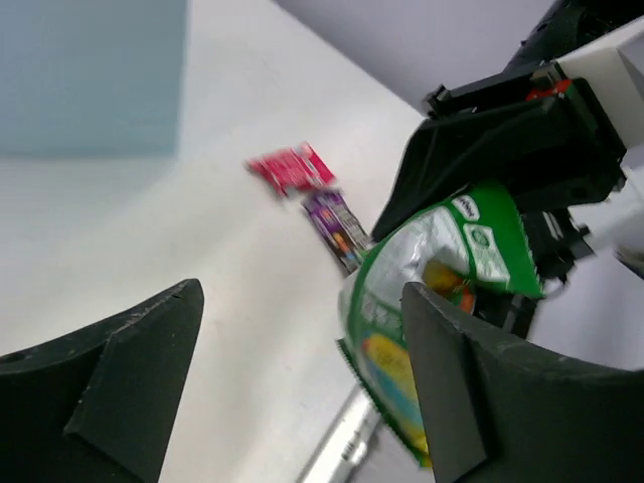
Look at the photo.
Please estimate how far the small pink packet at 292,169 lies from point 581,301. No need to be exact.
49 centimetres
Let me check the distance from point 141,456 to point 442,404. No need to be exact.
8 centimetres
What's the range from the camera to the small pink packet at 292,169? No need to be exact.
53 centimetres
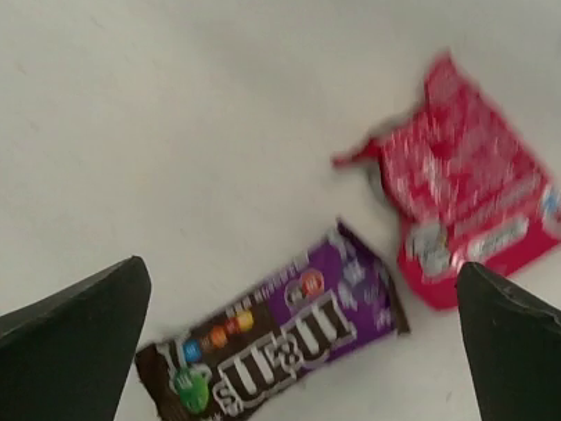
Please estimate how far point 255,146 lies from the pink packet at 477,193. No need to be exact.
11 centimetres
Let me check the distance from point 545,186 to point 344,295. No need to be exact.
10 centimetres
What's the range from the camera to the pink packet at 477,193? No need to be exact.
24 centimetres
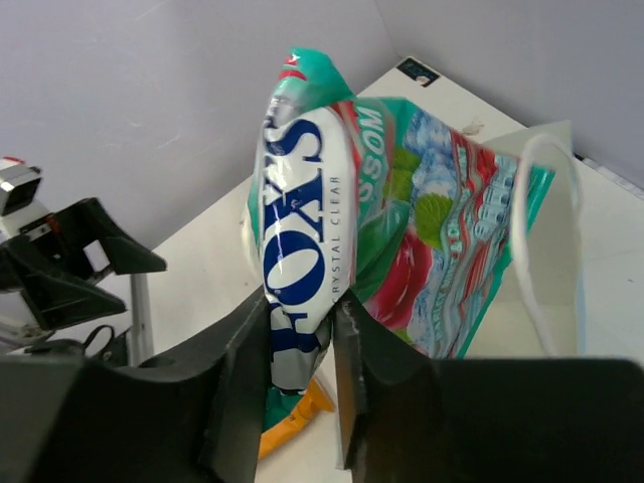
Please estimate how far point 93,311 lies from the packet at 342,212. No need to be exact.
38 centimetres
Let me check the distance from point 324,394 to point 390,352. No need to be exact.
43 centimetres
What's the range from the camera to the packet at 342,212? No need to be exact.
12 centimetres
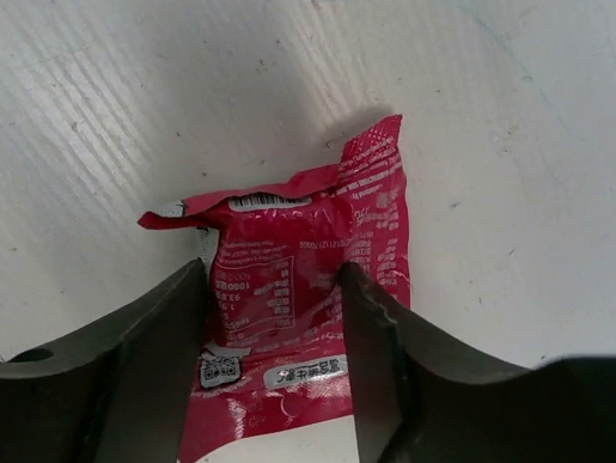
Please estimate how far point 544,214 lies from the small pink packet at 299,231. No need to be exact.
9 centimetres
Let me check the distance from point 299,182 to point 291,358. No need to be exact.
5 centimetres
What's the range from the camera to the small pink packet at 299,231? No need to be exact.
13 centimetres
